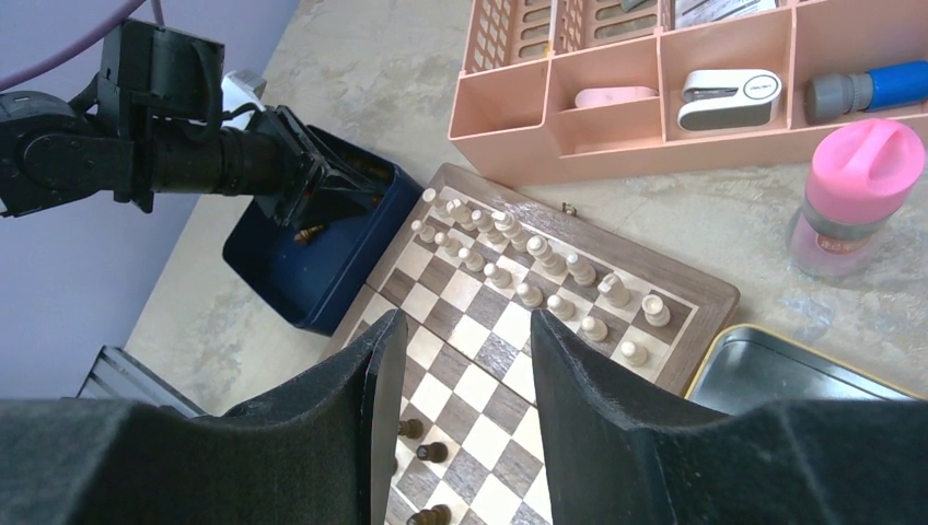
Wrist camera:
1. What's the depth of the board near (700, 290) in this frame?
325 mm.
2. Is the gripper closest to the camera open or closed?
Open
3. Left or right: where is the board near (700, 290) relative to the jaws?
Right.
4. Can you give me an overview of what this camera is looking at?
A robot's gripper is above a wooden chessboard, with light pieces lined up along the far side and a few dark pieces near the bottom of the view. Another robot arm reaches into a dark blue bin on the left. A pink organiser holding small items, a bottle with a pink lid and a metal tray are also on the table.
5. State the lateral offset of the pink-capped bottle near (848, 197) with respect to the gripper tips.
Right by 178 mm.
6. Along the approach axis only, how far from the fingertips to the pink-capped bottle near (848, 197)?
83 mm.
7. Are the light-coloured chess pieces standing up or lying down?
Standing up
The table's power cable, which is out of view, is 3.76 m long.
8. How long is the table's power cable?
3.76 m
